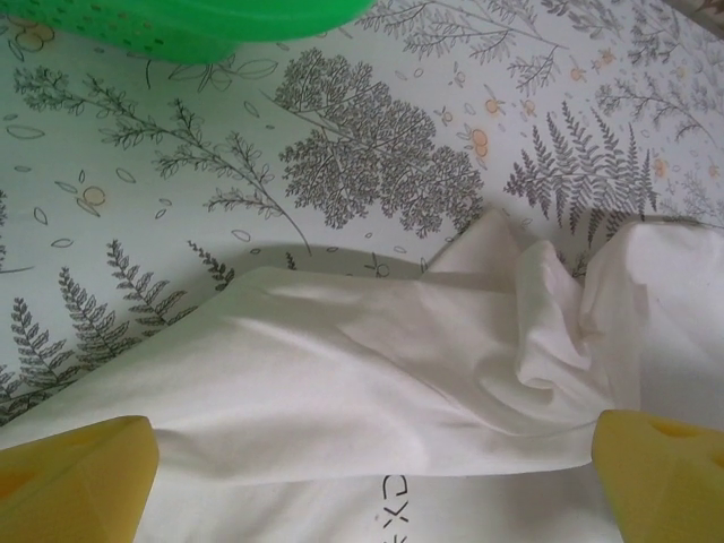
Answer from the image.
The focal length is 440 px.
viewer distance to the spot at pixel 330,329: 190 millimeters
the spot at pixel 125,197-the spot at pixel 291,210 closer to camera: the spot at pixel 125,197
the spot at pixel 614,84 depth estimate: 328 millimeters
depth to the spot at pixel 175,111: 189 millimeters
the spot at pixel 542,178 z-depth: 286 millimeters
